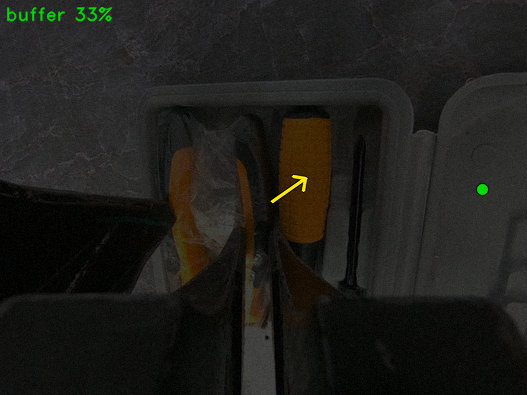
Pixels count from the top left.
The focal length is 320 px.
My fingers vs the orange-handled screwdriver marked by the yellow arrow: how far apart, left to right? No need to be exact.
About 2 centimeters to the right, I think.
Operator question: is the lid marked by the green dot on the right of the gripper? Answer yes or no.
yes
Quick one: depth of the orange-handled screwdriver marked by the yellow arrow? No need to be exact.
Its depth is about 13 centimeters.
